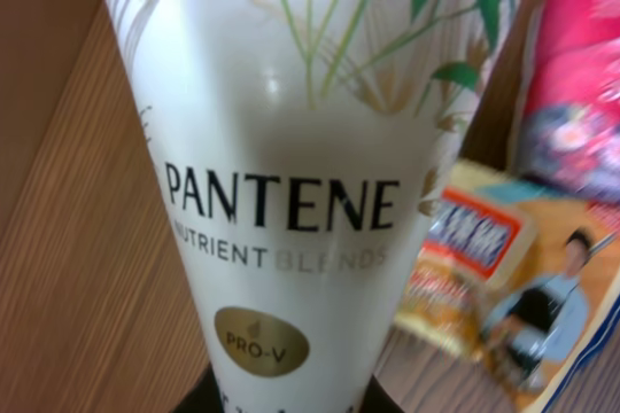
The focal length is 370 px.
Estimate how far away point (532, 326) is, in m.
0.20
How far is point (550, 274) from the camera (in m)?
0.20
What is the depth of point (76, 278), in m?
0.33
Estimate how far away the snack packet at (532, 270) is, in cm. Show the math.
Real span ≈ 10.7 cm
Endpoints: (492, 374), (563, 195)
Span in the image = sqrt((563 - 492)^2 + (374 - 195)^2) = 193 px
Depth = focal length * real span / span in the image = 370 * 10.7 / 193 = 20.5 cm
